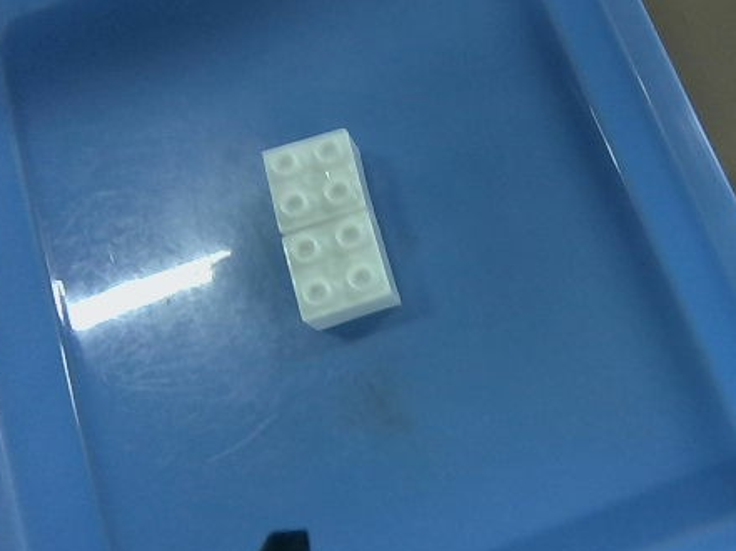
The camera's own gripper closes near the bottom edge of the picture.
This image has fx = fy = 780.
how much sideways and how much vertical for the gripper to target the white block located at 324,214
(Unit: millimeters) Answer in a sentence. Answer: To center the white block located at 324,214 on the tool axis, the gripper moves 68 millimeters to the left and 63 millimeters up.
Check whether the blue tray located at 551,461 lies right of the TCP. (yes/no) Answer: yes
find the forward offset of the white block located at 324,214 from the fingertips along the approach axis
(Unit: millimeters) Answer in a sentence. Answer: In the pointing direction, the distance still to close between the jaws and the white block located at 324,214 is 118 millimeters.
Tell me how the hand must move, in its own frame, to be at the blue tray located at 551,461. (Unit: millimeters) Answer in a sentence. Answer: In gripper coordinates, the offset from the fingertips to the blue tray located at 551,461 is 10 millimeters to the right, 20 millimeters down and 102 millimeters forward.
